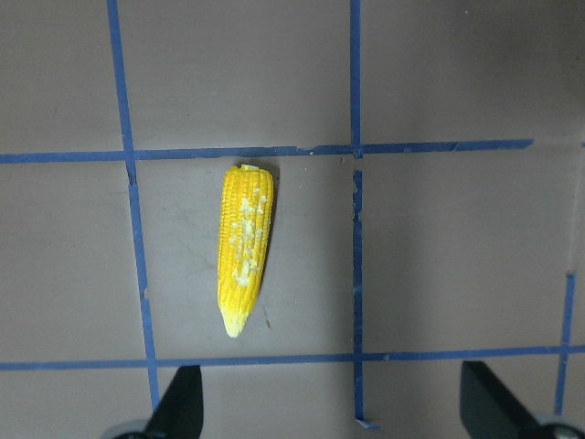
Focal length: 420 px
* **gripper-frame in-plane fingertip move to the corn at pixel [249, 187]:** 5.9 centimetres left and 6.2 centimetres up
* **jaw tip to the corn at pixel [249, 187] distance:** 27.1 centimetres
